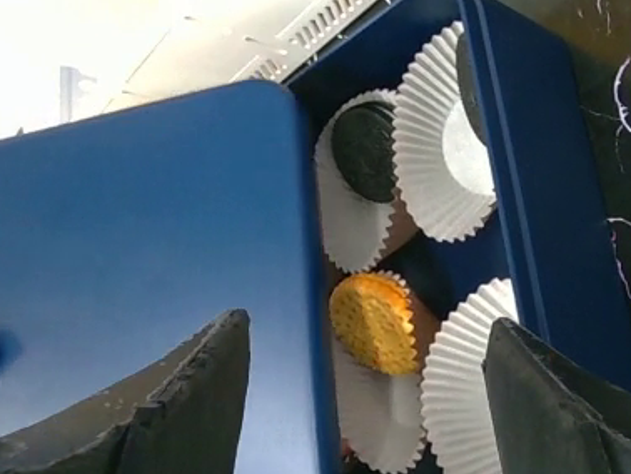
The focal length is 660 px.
I'd like the distance from the camera to the spot at pixel (x=50, y=232). Answer: Depth: 28.4cm.
What depth would a depth sensor at the camera report for the spot at pixel (x=618, y=119)? Answer: It's roughly 22.2cm from the lens.
Need to know the nearer one: the spot at pixel (x=601, y=264) or the spot at pixel (x=416, y=252). Answer: The nearer one is the spot at pixel (x=601, y=264).
Can you tell how far the spot at pixel (x=254, y=171) is from the camera? Answer: Roughly 24.9cm.
quick q: the spot at pixel (x=359, y=311) under 60cm from the cam? Answer: Yes.
The spot at pixel (x=565, y=142) — depth? Answer: Depth: 21.6cm.
